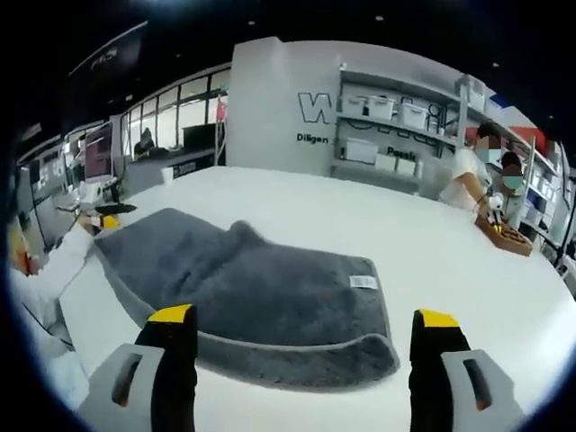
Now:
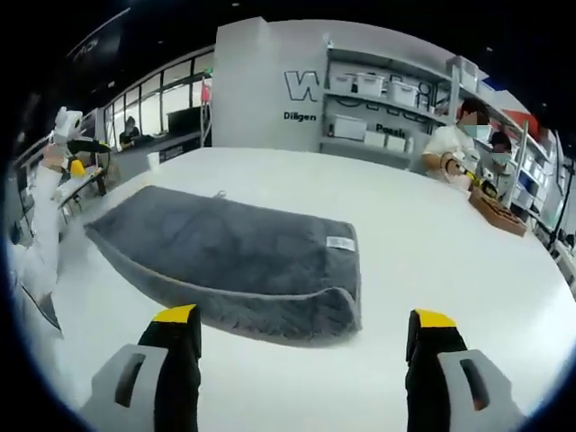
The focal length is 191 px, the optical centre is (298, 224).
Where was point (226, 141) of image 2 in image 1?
[239, 161]
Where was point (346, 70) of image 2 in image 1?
[358, 93]
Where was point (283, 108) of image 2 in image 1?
[296, 129]
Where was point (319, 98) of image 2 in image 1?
[332, 121]
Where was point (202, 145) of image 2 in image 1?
[216, 163]
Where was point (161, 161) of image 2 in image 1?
[175, 176]
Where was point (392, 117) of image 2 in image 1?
[403, 140]
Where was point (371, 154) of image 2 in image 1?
[382, 178]
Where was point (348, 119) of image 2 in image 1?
[360, 142]
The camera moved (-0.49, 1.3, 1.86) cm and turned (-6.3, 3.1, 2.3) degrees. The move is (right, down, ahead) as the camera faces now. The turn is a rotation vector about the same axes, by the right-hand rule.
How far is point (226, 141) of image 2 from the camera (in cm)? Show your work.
Same point in image 1: (239, 161)
Lens distortion: too large to triangulate
Estimated depth ≈ 260.8 cm
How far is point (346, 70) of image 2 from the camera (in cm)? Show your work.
Same point in image 1: (358, 93)
Lens distortion: too large to triangulate
Estimated depth ≈ 183.2 cm
